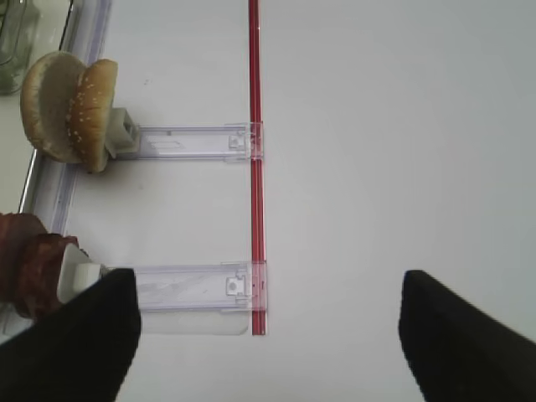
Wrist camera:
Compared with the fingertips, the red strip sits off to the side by 0.010 metres to the left.
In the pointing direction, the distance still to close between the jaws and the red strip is 0.230 metres.
